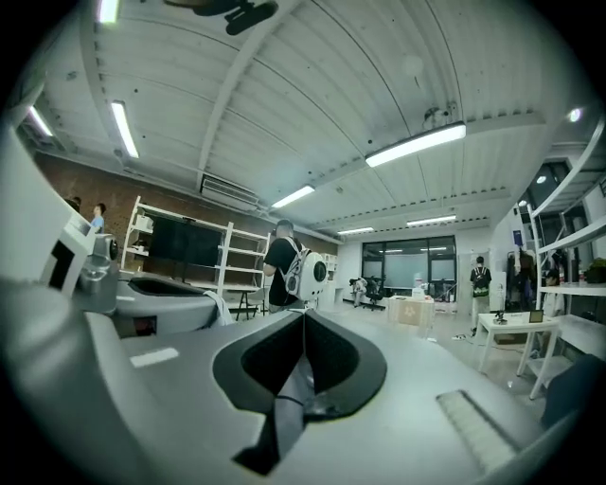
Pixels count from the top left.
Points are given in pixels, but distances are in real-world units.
distance from the point at <364, 206> to the point at <237, 118> is roughly 3.1 m
distance from the point at <320, 173> to the point at <321, 229> is roughly 3.1 m
distance from the point at <231, 134> to the point at <208, 237> is roughly 1.8 m
Comparing the point at <225, 220> and the point at <320, 173>, the more distant object is the point at <225, 220>.
